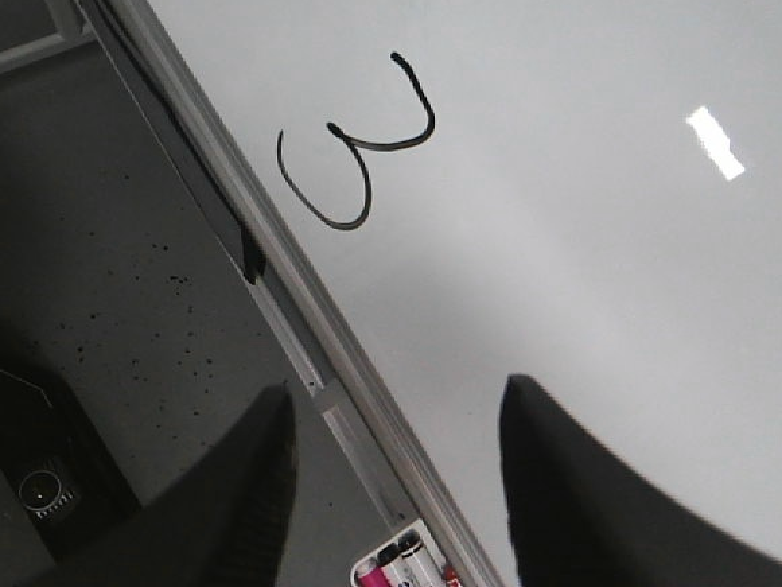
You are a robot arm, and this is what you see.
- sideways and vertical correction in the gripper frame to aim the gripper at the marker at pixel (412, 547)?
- Right by 0.9 cm, then down by 26.7 cm.
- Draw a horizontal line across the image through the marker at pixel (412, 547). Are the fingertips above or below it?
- Above.
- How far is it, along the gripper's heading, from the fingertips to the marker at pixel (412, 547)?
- Roughly 24.3 cm.
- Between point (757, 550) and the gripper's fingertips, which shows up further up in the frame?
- The gripper's fingertips.
